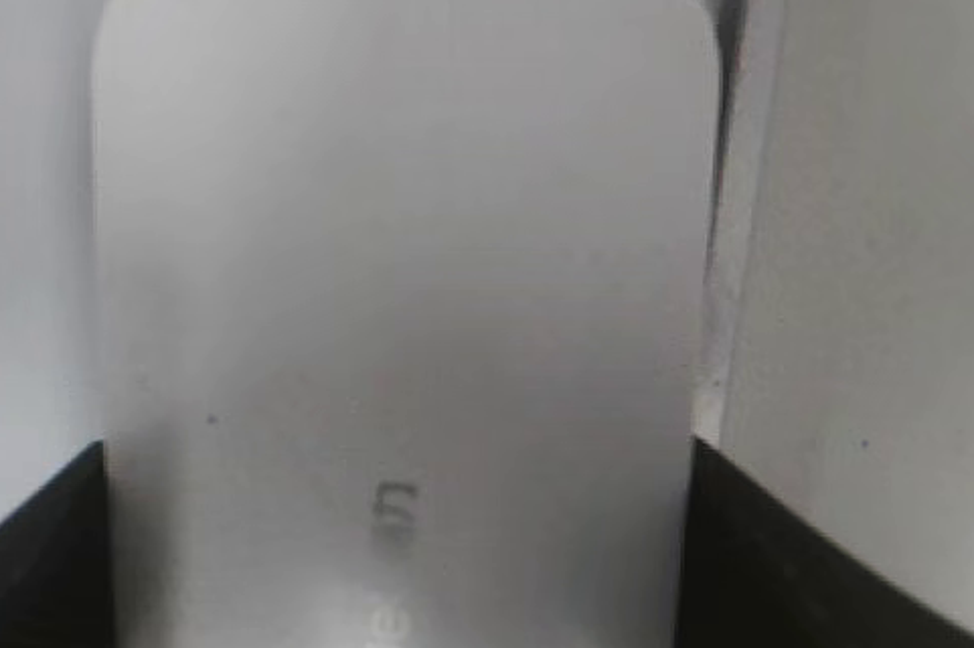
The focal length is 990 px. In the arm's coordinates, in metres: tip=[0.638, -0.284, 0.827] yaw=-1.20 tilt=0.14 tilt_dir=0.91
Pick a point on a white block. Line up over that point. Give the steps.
White block: at (399, 373)
Spot straight below the gripper: (389, 503)
Offset right in the image: about 0.002 m
Offset up in the image: about 0.024 m
Image right, in the arm's axes = (cos(yaw), sin(yaw)) = (cos(-1.20), sin(-1.20)) = (0.362, -0.932)
Image up, in the arm's axes = (-sin(yaw), cos(yaw)) = (0.932, 0.362)
Move = offset right * image right + offset up * image up = 0.002 * (0.362, -0.932) + 0.024 * (0.932, 0.362) = (0.023, 0.007) m
Goal = tip + move = (0.638, -0.284) + (0.023, 0.007) = (0.661, -0.277) m
Length of the move = sqrt(0.023^2 + 0.007^2) = 0.024 m
Already lined up (within 0.02 m)? 0.024 >= 0.02, so no
